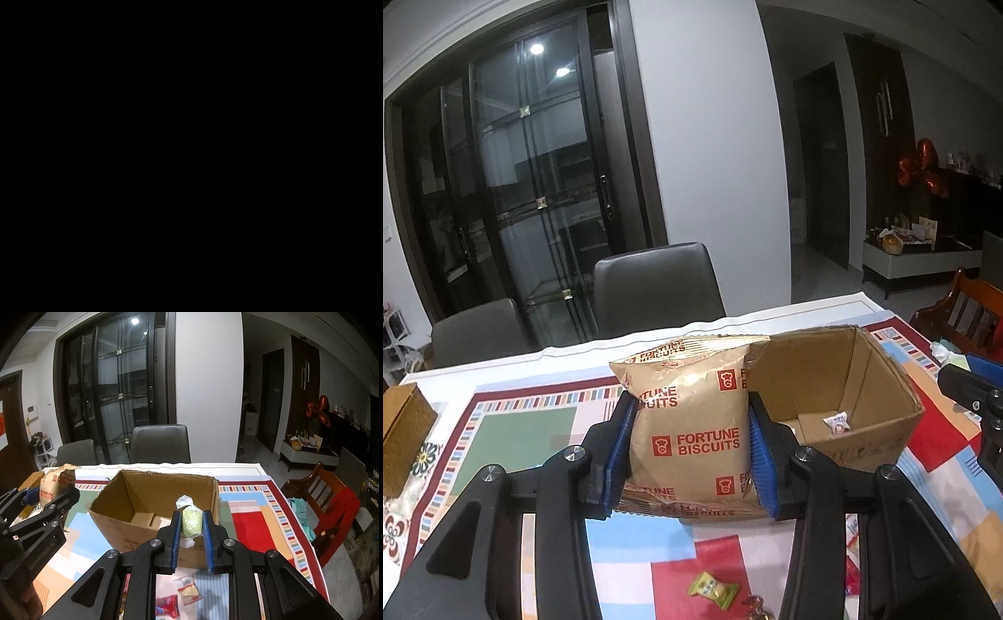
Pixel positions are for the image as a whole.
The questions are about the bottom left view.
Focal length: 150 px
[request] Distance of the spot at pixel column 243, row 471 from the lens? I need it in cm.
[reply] Roughly 60.8 centimetres
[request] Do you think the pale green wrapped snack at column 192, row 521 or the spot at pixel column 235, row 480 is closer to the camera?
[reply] The pale green wrapped snack at column 192, row 521
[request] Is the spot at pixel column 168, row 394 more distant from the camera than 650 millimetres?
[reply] Yes
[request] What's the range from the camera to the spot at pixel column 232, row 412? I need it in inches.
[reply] Roughly 47.6 inches
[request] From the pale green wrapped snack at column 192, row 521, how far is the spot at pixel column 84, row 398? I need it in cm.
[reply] Roughly 189.0 centimetres
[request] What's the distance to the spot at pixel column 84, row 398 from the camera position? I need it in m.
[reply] Roughly 1.190 metres
